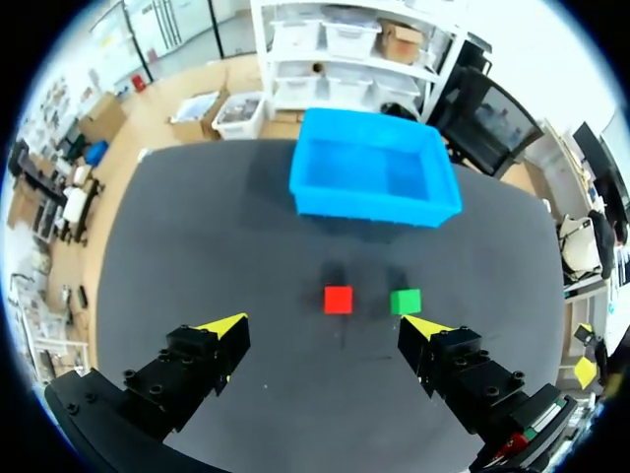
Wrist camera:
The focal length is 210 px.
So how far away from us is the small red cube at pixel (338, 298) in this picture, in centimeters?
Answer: about 23.2 centimeters
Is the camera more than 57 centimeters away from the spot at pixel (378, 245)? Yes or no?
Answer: no
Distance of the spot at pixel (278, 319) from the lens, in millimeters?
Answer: about 245 millimeters
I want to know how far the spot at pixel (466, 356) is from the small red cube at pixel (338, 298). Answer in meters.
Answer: about 0.185 meters
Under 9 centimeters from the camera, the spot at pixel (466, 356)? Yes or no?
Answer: yes
